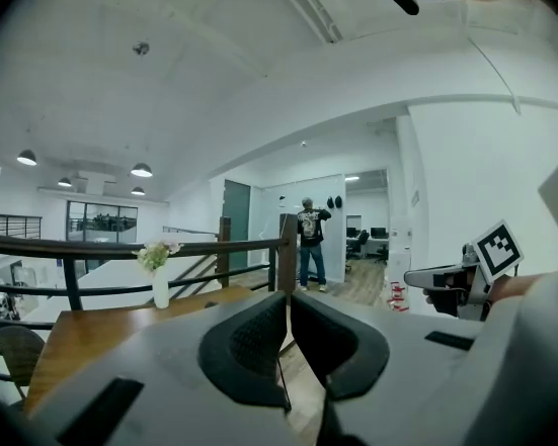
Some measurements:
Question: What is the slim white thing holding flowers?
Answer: It is a vase.

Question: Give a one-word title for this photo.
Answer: Indoors

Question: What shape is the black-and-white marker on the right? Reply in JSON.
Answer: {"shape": "square"}

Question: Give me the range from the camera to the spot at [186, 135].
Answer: 3.38 metres

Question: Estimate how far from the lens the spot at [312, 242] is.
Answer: 2.74 metres

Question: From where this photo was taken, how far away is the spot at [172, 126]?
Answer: 2.94 metres

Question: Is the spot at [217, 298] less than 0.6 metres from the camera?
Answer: no

